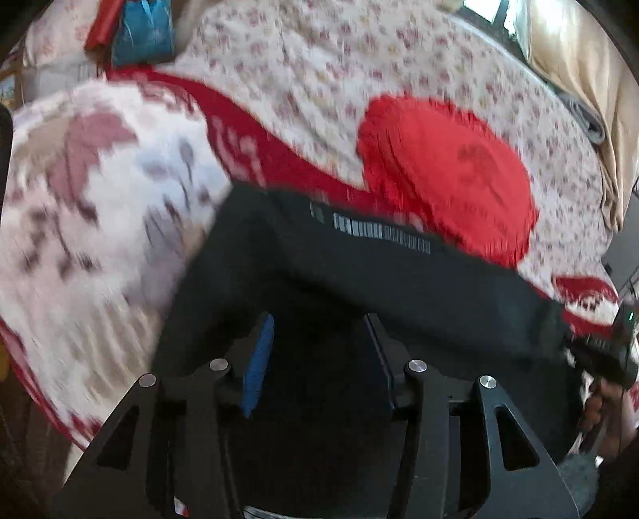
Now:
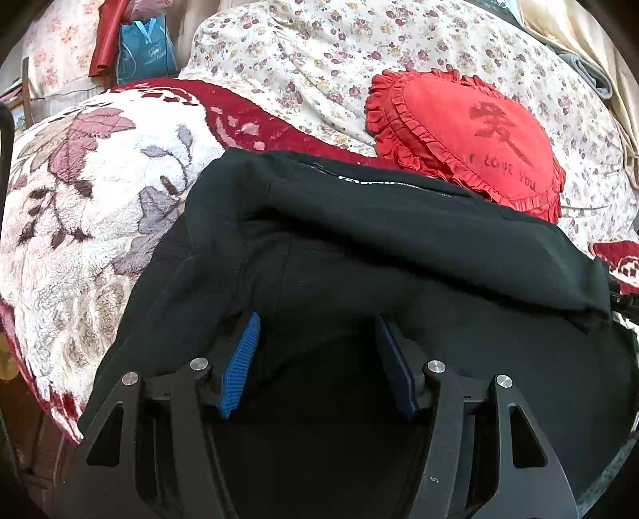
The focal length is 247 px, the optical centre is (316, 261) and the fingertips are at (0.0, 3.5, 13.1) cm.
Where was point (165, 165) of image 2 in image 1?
[168, 186]
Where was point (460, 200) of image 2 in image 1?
[437, 254]
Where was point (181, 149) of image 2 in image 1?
[183, 169]
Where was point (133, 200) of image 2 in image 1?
[139, 226]
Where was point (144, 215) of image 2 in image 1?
[151, 245]
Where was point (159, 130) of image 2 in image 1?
[162, 145]
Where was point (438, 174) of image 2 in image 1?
[419, 213]
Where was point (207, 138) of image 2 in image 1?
[208, 158]
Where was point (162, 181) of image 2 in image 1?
[166, 205]
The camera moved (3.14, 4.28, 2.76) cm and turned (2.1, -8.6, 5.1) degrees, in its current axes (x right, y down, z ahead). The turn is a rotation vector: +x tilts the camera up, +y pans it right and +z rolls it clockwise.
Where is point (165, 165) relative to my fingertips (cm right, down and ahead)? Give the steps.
Match in image 1: (168, 186)
Lens distortion: too large to triangulate
Depth ≈ 20.3 cm
Right of the camera ≈ -15.4 cm
Down from the camera ≈ -9.8 cm
Offset = (right, down, depth) - fingertips = (-15.4, -9.8, 20.3) - (0.0, 3.5, 13.1) = (-15.4, -13.3, 7.2) cm
Would closing now pinch that exact spot? no
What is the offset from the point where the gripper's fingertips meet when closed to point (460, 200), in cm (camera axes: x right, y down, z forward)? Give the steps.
Match in image 1: (437, 254)
Lens distortion: too large to triangulate
Depth ≈ 19.1 cm
Right of the camera ≈ 13.0 cm
Down from the camera ≈ -5.5 cm
Offset = (right, down, depth) - fingertips = (13.0, -5.5, 19.1) - (0.0, 3.5, 13.1) = (13.0, -9.0, 6.0) cm
Would closing now pinch that exact spot? no
